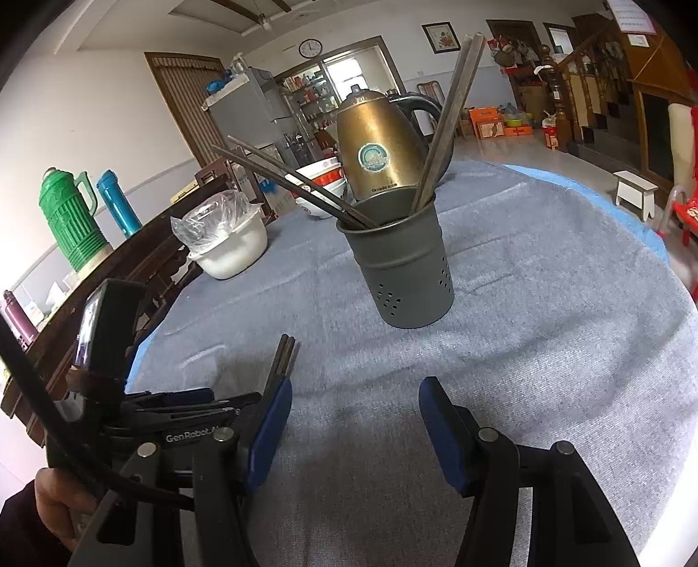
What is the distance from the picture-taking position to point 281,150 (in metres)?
2.599

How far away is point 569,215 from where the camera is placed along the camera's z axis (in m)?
0.260

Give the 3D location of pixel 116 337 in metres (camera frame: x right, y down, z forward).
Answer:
(-0.126, 0.026, 0.109)

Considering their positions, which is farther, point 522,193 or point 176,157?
point 176,157

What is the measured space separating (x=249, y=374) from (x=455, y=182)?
1.543 ft

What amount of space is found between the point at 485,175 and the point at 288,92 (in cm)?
437.5

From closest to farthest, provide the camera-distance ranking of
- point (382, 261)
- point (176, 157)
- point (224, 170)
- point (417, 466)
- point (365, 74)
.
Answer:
1. point (417, 466)
2. point (382, 261)
3. point (224, 170)
4. point (176, 157)
5. point (365, 74)

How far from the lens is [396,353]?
22.0cm

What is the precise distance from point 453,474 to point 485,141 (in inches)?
159.15

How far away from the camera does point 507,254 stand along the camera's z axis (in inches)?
10.26

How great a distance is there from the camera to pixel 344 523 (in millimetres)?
121

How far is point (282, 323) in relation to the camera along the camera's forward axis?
322mm

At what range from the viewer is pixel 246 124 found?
244.1cm

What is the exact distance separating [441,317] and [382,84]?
4.851m

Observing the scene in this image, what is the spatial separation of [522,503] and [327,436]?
142 millimetres

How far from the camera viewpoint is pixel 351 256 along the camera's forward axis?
38.5 centimetres

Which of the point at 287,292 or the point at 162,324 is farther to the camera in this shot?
the point at 162,324

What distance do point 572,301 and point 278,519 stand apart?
0.285 metres

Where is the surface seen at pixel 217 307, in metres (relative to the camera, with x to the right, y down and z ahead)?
(-0.228, 0.038, 0.441)

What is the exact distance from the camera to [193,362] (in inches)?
13.11

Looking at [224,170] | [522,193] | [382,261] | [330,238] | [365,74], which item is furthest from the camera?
[365,74]

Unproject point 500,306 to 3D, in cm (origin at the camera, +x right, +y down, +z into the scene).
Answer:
(13.0, 1.8, 21.1)

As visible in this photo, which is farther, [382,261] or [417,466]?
[382,261]
